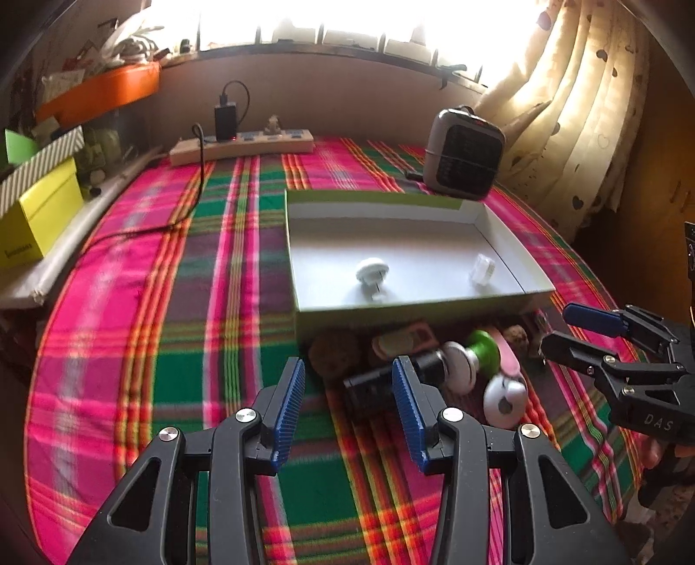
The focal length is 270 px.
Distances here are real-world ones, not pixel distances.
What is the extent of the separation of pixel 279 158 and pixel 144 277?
29.1 cm

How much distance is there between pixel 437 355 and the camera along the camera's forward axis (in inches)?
6.10

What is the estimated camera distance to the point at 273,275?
8.20 inches

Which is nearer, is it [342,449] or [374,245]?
[342,449]

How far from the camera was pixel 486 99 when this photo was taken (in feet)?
1.476

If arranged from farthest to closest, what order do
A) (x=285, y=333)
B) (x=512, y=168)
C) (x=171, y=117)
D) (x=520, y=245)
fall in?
(x=512, y=168)
(x=171, y=117)
(x=520, y=245)
(x=285, y=333)

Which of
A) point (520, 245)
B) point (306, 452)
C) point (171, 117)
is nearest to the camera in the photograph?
point (306, 452)

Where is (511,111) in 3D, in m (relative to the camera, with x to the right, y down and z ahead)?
(0.412, -0.465, 0.462)

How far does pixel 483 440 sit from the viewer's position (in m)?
0.062

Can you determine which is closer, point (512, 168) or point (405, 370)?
point (405, 370)

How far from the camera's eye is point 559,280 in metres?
0.280

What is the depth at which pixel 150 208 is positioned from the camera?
254 millimetres

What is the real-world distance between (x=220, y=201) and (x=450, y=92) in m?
0.606

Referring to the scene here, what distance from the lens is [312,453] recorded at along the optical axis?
127 mm

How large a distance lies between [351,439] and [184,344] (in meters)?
0.124

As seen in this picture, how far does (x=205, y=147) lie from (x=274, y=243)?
0.933 ft

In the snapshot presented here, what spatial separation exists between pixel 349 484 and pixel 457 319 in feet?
0.447

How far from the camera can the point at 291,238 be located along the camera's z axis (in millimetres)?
240

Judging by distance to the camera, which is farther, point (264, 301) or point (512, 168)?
point (512, 168)

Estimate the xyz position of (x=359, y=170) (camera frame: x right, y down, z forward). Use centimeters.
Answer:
(1.8, -19.5, 38.5)

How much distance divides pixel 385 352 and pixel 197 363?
11.9 cm

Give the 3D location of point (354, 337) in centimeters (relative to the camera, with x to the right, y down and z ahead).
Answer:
(0.4, 2.5, 15.7)

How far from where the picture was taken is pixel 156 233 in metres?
0.225
